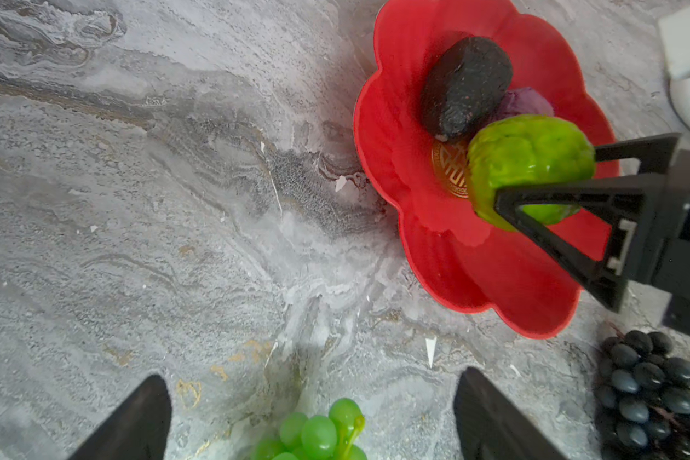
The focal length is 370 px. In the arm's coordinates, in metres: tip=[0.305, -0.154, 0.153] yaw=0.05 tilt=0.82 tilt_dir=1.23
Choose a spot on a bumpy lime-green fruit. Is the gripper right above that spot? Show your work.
Bumpy lime-green fruit: pixel (531, 167)
Spot straight below the gripper: (227, 332)
Offset right in the picture ~ 0.150 m
Offset up in the picture ~ 0.084 m
Picture right, in the arm's axes = (cos(yaw), sin(yaw)) = (cos(0.05), sin(0.05)) = (0.999, 0.050)
Picture up, in the arm's axes = (-sin(yaw), cos(yaw)) = (-0.050, 0.999)
Move = offset right * picture right + offset up * picture up = 0.150 * (0.999, 0.050) + 0.084 * (-0.050, 0.999) = (0.146, 0.091) m
Target = tip + move = (0.305, -0.154) + (0.146, 0.091) = (0.451, -0.063) m
Length of the move = sqrt(0.146**2 + 0.091**2) = 0.172 m
Lined up (within 0.02 m)? 0.172 >= 0.02, so no
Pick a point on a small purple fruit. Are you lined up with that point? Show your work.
Small purple fruit: pixel (528, 104)
Spot straight below the gripper: (227, 332)
Offset right in the picture ~ 0.209 m
Offset up in the picture ~ 0.148 m
Picture right, in the arm's axes = (cos(yaw), sin(yaw)) = (cos(0.05), sin(0.05)) = (0.999, 0.050)
Picture up, in the arm's axes = (-sin(yaw), cos(yaw)) = (-0.050, 0.999)
Move = offset right * picture right + offset up * picture up = 0.209 * (0.999, 0.050) + 0.148 * (-0.050, 0.999) = (0.201, 0.158) m
Target = tip + move = (0.305, -0.154) + (0.201, 0.158) = (0.506, 0.004) m
Length of the move = sqrt(0.201**2 + 0.158**2) = 0.256 m
Lined up (within 0.02 m)? 0.256 >= 0.02, so no
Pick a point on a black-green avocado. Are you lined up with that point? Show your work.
Black-green avocado: pixel (465, 84)
Spot straight below the gripper: (227, 332)
Offset right in the picture ~ 0.150 m
Offset up in the picture ~ 0.154 m
Picture right, in the arm's axes = (cos(yaw), sin(yaw)) = (cos(0.05), sin(0.05)) = (0.999, 0.050)
Picture up, in the arm's axes = (-sin(yaw), cos(yaw)) = (-0.050, 0.999)
Move = offset right * picture right + offset up * picture up = 0.150 * (0.999, 0.050) + 0.154 * (-0.050, 0.999) = (0.142, 0.161) m
Target = tip + move = (0.305, -0.154) + (0.142, 0.161) = (0.447, 0.007) m
Length of the move = sqrt(0.142**2 + 0.161**2) = 0.215 m
Lined up (within 0.02 m)? 0.215 >= 0.02, so no
